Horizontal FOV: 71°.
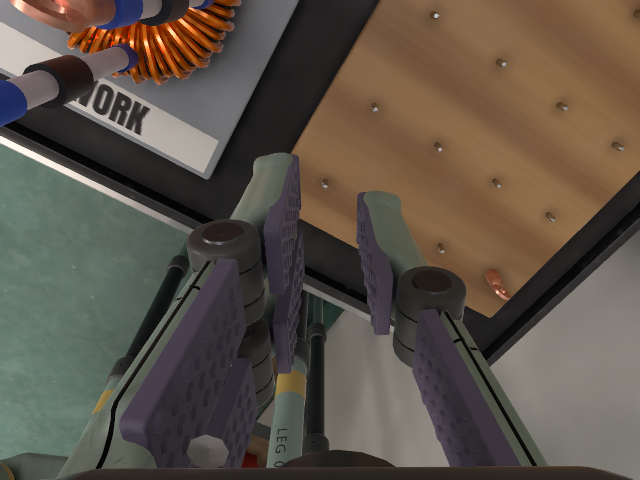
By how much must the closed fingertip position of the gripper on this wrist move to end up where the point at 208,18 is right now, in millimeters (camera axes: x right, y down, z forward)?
(-58, -110, 87)

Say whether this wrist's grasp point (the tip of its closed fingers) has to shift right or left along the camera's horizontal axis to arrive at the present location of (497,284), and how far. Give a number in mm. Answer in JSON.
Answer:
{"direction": "right", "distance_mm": 128}

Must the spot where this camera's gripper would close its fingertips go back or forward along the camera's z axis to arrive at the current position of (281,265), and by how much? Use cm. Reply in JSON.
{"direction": "back", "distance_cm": 3.2}

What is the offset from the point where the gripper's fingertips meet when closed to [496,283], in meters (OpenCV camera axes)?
(0.128, 0.031, 0.199)

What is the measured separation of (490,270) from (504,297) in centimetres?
2.9

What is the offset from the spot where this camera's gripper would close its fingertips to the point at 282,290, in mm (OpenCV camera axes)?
(-12, 10, -29)

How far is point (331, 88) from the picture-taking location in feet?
0.92

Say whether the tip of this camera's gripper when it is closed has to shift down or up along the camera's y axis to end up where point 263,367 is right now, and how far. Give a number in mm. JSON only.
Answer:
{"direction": "down", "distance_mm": 29}

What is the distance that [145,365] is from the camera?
0.06 meters

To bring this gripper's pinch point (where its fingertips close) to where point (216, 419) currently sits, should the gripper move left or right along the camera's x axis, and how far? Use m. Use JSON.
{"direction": "left", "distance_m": 0.023}

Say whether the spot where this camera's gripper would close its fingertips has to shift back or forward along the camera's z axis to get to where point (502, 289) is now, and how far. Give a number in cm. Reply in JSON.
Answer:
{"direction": "forward", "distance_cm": 19.7}

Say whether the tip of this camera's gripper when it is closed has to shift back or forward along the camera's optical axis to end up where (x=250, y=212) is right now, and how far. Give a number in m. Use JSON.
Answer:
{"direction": "back", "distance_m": 0.031}

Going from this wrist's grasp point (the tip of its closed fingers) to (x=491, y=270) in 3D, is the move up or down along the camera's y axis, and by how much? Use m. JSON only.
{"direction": "down", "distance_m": 0.022}

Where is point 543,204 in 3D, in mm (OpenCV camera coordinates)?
(158, -25, 317)

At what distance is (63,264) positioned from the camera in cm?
150.7

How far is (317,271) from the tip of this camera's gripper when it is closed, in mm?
226

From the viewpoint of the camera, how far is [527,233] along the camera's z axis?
12.96 inches

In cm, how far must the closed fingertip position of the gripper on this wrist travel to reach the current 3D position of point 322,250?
21.5
